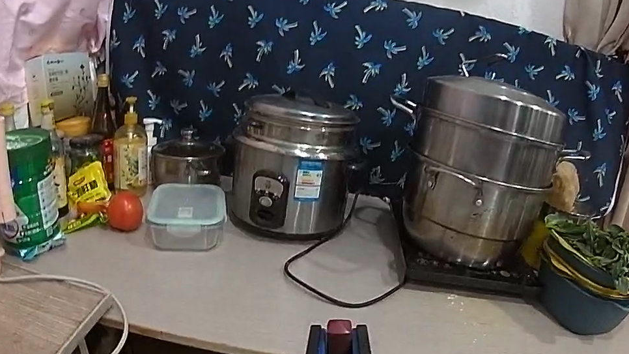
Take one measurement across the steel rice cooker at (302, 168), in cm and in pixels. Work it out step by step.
Real span ≈ 22.8 cm
Edges: (234, 163), (351, 172)
Apparent span = √((351 − 234)² + (172 − 163)²) = 117 px
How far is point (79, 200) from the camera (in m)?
0.72
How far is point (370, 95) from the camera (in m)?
0.94
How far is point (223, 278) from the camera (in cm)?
63.6
